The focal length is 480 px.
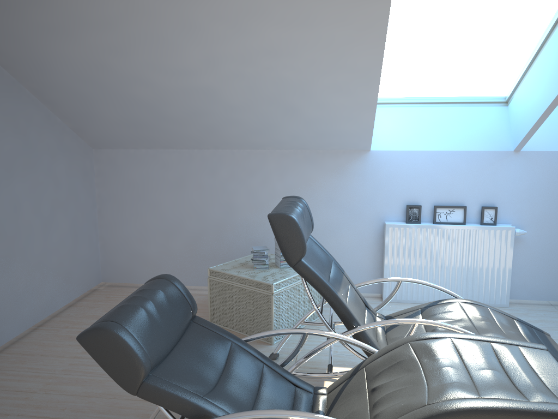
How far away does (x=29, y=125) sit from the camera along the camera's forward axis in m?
4.08

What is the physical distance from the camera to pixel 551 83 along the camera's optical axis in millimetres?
3742

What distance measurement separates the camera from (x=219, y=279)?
4164 millimetres

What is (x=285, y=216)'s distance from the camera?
8.91 feet

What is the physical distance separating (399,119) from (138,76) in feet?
8.32

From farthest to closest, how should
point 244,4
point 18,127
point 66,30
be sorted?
point 18,127, point 66,30, point 244,4

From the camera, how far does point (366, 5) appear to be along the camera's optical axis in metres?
2.87

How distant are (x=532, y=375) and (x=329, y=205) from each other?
9.75 ft

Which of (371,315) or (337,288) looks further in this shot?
(371,315)

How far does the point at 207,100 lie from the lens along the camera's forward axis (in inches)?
158

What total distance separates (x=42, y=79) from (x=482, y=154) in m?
3.94

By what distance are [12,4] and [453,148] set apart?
378 cm

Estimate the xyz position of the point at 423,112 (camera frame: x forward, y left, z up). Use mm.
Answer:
(4818, -1442, 964)

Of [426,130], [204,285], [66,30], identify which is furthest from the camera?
[204,285]

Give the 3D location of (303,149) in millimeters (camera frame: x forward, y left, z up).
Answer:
(4801, -246, 598)

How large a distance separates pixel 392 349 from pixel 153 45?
252cm

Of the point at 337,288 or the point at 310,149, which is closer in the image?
the point at 337,288

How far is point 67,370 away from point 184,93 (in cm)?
228

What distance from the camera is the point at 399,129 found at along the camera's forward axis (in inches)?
188

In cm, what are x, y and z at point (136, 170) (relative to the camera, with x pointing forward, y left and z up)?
(509, 150, 41)

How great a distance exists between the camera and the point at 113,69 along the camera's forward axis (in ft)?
12.0

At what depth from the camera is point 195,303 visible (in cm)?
257

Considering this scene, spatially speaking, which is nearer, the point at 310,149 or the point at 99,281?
the point at 310,149
